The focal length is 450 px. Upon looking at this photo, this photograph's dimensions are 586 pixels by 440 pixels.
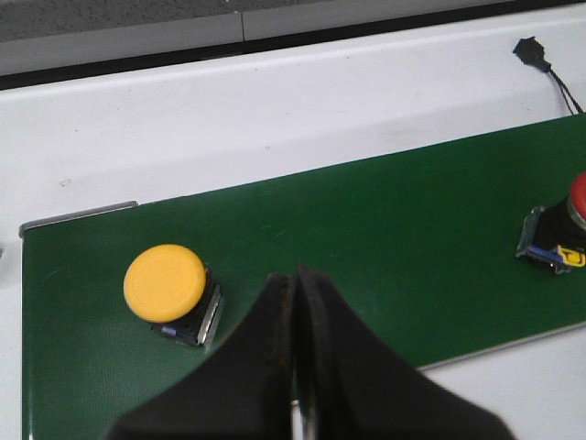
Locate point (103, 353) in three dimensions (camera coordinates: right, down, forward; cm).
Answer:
(-11.4, 9.2, 27.2)

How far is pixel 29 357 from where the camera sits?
27.0 centimetres

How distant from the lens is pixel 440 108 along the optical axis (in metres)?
0.444

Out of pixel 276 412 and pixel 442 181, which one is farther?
pixel 442 181

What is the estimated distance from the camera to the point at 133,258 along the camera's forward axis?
0.979ft

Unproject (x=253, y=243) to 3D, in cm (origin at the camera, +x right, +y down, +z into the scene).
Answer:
(-2.8, 3.0, 30.5)

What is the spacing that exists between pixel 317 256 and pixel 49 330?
17.2cm

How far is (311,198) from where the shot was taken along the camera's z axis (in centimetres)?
32.0

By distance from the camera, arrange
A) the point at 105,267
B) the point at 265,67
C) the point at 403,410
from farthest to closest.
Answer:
1. the point at 265,67
2. the point at 105,267
3. the point at 403,410

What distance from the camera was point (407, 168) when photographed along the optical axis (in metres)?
0.332

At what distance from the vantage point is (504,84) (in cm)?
45.9

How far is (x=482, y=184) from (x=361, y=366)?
28.6cm

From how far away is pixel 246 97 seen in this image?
44.5cm

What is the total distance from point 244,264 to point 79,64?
0.961 ft

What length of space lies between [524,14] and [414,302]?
1.277ft

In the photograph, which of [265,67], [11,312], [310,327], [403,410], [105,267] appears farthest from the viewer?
[265,67]

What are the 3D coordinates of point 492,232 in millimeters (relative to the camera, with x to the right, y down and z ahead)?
(137, 22, 311)

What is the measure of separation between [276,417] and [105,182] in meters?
0.372

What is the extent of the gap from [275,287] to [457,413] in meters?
0.057

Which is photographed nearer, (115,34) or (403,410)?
(403,410)

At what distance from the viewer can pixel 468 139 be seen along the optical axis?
1.127 feet

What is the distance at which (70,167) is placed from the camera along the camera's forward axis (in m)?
0.404

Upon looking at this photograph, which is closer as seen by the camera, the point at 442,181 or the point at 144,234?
the point at 144,234
